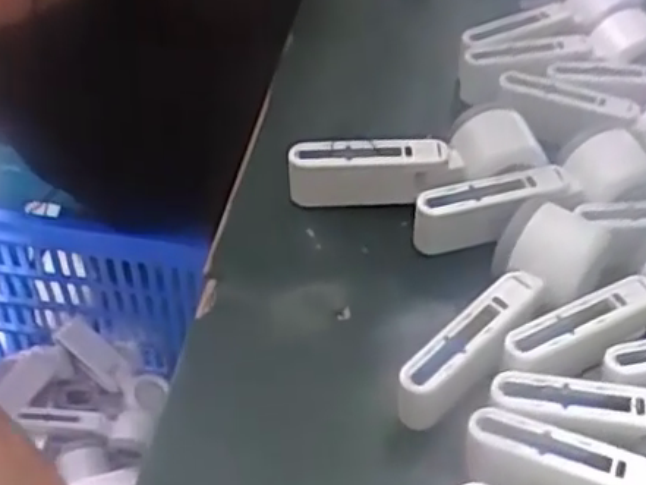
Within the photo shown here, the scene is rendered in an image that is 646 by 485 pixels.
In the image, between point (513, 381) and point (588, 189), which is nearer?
point (513, 381)

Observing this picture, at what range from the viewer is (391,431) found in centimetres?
44.1

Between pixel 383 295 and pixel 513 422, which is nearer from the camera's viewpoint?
pixel 513 422

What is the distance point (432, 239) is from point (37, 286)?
63.0 cm

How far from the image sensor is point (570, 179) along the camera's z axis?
518 millimetres

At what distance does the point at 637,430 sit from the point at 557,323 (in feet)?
0.235

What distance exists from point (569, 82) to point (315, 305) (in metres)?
0.250

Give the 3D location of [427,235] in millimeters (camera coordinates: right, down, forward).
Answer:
(65, -4, 516)

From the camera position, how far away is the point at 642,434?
0.408 m

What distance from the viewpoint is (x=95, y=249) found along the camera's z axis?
36.67 inches

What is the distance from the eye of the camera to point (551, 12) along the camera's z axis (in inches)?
24.47

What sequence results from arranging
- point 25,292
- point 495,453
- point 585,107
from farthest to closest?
point 25,292
point 585,107
point 495,453

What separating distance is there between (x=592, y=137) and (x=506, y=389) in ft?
0.639

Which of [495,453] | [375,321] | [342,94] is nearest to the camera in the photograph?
[495,453]

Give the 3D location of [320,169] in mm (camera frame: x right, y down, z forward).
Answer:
(-1, -45, 521)

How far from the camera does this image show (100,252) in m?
0.933

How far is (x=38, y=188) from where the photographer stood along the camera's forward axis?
937 mm

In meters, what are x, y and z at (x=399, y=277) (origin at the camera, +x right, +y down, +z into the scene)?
(0.048, 0.022, 0.520)

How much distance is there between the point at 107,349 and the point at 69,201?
199 millimetres

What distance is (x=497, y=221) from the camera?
51.4 centimetres

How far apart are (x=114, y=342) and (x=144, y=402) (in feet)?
0.322

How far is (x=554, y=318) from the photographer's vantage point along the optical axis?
449 mm

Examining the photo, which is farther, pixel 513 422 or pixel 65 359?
pixel 65 359
